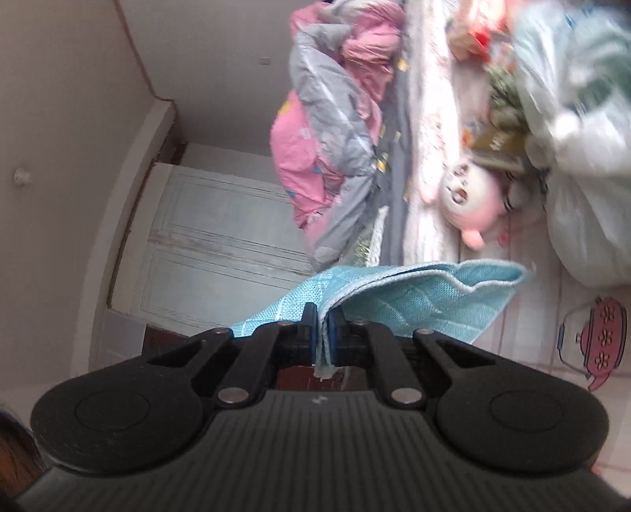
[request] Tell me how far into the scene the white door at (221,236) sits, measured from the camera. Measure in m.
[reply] Approx. 2.85 meters.
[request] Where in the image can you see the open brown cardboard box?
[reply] Open brown cardboard box not visible.
